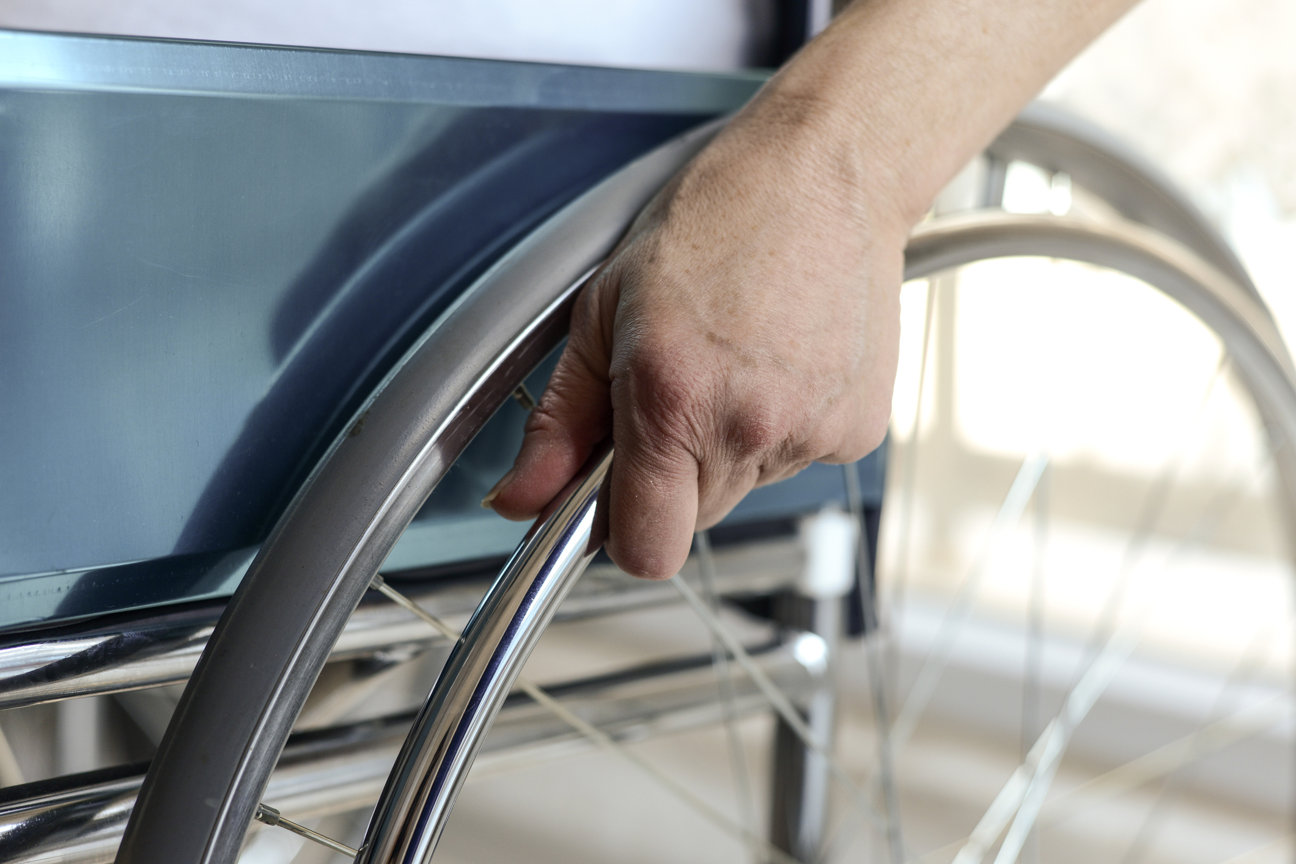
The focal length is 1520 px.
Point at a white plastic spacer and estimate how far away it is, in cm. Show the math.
Location: (828, 553)
Edges: (826, 599), (832, 505)
Size in pixels = √((832 - 826)² + (599 - 505)²) = 94 px
True size ≈ 2.9 cm
Depth = focal length × true size / size in pixels = 1520 × 2.9 / 94 = 46.9 cm
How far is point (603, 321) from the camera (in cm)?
31.4
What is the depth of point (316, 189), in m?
0.317
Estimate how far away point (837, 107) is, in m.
0.323
